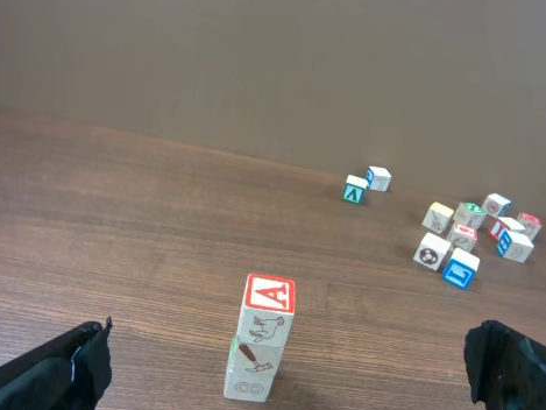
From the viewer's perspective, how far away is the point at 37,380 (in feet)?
0.239

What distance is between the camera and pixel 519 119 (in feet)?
1.886

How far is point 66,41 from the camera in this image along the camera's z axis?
551mm

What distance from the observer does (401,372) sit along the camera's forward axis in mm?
307

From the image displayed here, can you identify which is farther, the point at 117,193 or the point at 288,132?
the point at 288,132

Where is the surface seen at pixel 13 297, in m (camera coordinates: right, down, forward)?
(-0.200, 0.072, 0.300)

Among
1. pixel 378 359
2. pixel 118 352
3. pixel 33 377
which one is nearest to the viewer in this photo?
pixel 33 377

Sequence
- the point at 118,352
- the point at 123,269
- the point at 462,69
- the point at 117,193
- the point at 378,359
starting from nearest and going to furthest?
the point at 118,352, the point at 378,359, the point at 123,269, the point at 117,193, the point at 462,69

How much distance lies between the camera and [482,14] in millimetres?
504

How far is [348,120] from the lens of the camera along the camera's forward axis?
0.590 m

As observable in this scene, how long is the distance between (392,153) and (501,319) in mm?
310

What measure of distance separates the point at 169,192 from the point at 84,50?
264 mm

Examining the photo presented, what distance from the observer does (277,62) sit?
55.2cm

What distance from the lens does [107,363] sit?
0.324 ft

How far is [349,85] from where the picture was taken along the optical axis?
0.563 metres

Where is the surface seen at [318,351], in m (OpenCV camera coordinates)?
(0.038, 0.121, 0.310)

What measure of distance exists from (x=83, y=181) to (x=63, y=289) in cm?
18.2

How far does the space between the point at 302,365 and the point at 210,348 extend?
73 mm

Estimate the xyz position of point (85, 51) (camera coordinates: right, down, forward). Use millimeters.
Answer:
(-269, -220, 557)

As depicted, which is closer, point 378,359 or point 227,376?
point 227,376

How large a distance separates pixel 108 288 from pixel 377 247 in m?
0.302

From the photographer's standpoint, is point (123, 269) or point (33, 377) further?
point (123, 269)

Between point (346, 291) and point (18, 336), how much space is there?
27.6 centimetres
